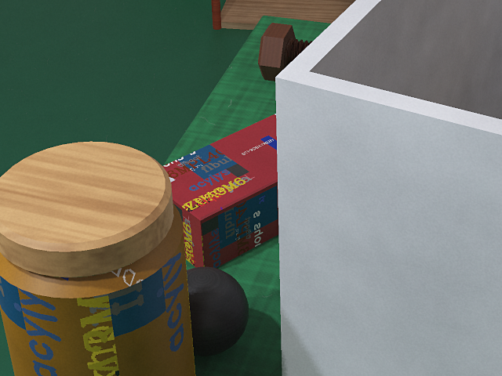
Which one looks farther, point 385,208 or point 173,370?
point 173,370

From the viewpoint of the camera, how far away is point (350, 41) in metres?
0.398

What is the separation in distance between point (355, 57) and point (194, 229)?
16.4 centimetres

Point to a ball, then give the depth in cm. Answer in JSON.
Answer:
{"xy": [216, 310], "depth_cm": 48.2}

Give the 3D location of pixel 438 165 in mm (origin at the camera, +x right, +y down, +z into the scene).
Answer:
(60, -7, 356)

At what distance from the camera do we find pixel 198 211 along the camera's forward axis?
0.536 metres

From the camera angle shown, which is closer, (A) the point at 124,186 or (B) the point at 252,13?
(A) the point at 124,186

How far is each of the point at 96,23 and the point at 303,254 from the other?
1725 millimetres

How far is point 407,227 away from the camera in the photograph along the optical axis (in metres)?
0.377

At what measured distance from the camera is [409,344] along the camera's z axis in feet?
1.331

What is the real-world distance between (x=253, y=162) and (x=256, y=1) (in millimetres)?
1563

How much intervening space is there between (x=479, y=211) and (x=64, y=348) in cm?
15.2

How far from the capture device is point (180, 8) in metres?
2.112

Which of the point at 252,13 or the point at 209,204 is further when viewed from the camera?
the point at 252,13

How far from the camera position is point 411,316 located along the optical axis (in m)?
0.398

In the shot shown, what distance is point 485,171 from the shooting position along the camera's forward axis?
0.348 metres

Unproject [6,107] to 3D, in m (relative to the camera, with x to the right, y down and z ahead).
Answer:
(-0.402, -0.132, 1.840)

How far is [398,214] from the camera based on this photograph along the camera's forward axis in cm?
37.6
